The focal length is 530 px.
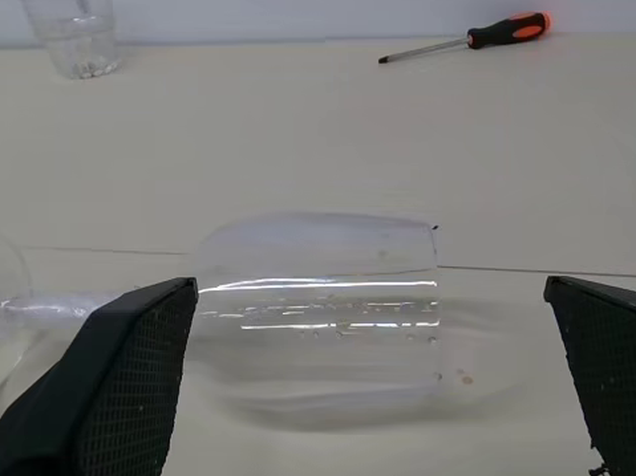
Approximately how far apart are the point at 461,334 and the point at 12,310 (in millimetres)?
202

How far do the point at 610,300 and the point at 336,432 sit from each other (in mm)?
121

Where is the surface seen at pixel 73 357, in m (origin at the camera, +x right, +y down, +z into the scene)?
(-0.031, 0.015, 0.066)

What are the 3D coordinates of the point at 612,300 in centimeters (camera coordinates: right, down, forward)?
(4.6, 1.0, 8.1)

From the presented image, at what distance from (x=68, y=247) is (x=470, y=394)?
0.223 meters

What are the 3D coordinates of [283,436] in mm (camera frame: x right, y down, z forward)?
(-12, 69, 181)

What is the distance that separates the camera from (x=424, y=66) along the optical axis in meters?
0.463

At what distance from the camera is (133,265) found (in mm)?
267

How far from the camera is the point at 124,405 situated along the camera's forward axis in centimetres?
6.6

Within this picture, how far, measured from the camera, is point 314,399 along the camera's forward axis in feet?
0.629

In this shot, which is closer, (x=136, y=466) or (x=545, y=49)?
(x=136, y=466)

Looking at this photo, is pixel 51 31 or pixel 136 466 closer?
pixel 136 466

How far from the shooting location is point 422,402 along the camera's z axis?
7.24 inches

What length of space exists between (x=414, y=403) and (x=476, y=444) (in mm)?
27

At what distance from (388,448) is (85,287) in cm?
16.7

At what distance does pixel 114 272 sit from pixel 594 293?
9.13 inches

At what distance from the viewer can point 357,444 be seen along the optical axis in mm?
175

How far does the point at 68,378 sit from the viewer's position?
0.205 ft

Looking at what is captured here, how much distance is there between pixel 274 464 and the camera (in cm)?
17.1

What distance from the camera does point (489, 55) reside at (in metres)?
0.471
